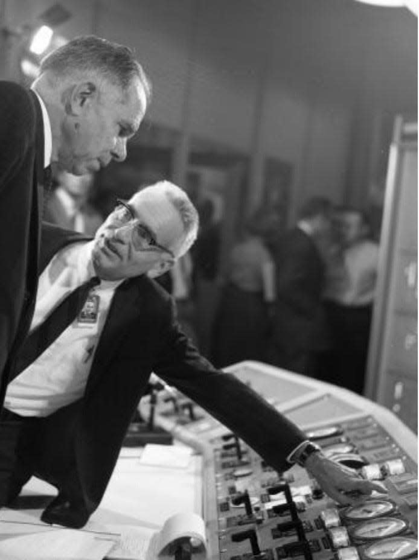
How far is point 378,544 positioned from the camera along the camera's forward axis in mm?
1325

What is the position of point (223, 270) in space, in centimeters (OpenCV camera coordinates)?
(4, -2, 202)

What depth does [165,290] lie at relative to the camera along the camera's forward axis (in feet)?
5.46

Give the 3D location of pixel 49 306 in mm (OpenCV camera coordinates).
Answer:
(-302, 50, 1465)

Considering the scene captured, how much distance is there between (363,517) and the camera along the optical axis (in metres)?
1.43

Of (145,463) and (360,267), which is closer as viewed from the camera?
(145,463)

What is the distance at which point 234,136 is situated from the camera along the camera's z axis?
2273 millimetres

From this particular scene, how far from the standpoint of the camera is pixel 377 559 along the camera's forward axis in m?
1.28

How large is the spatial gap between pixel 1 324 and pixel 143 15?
836 millimetres

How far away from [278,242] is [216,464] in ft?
2.05

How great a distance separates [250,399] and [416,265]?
2.02 m

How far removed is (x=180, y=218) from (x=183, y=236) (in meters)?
0.04

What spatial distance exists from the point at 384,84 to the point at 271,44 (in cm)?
126

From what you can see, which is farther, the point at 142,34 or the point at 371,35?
the point at 371,35

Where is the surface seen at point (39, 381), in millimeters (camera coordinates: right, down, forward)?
(-343, 204, 1567)

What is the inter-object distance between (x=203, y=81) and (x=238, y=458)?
2.94 ft

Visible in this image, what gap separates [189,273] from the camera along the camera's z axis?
1891mm

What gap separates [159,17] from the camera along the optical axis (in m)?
1.70

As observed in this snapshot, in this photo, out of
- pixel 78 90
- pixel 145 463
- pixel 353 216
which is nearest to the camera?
pixel 78 90

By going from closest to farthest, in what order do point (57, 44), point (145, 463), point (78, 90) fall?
point (78, 90) < point (57, 44) < point (145, 463)

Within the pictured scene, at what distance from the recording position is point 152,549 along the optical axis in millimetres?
1417

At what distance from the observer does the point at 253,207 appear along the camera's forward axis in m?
3.53

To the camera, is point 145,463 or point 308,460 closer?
point 308,460
